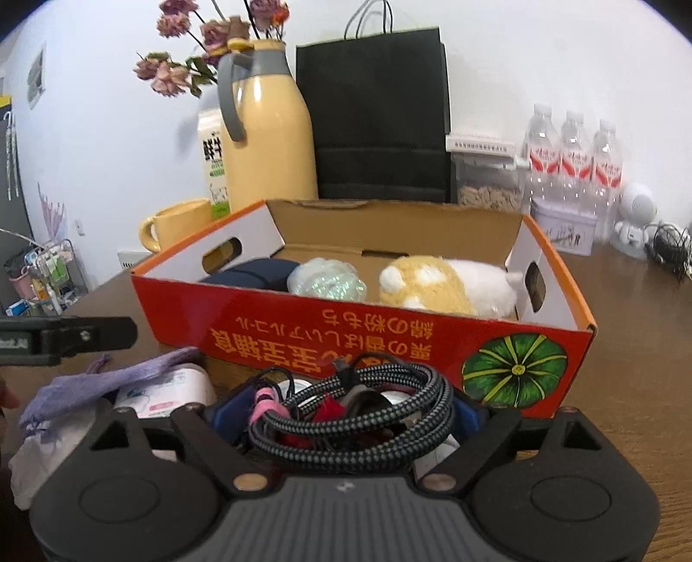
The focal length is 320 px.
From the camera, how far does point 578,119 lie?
0.36 meters

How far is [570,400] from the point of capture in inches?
6.94

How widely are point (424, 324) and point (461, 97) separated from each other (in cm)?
51.4

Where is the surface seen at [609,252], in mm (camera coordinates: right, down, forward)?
(446, -101, 402)

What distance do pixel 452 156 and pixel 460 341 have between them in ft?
1.21

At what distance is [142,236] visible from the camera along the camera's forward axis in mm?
443

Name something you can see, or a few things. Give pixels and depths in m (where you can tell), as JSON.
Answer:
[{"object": "white packet", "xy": [169, 389], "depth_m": 0.151}, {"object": "navy case", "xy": [251, 273], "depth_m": 0.287}, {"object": "shiny pale-green wad", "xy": [329, 279], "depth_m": 0.234}, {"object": "open orange-red cardboard box", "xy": [303, 333], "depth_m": 0.186}, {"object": "yellow-and-white plush", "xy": [441, 281], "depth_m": 0.209}, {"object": "purple cloth", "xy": [108, 376]}]

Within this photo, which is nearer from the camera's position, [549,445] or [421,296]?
[549,445]

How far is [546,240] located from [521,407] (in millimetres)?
148

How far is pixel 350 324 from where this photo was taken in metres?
0.17

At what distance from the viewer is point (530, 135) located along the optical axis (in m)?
0.42

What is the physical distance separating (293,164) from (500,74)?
0.40m

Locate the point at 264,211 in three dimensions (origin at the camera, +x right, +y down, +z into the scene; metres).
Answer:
(-0.107, -0.130, 0.395)

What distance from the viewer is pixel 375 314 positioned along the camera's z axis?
6.38 inches

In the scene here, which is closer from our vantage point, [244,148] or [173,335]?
[173,335]

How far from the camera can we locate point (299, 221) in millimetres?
403

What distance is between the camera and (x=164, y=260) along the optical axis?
0.26 meters

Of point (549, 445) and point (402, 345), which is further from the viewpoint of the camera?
point (402, 345)
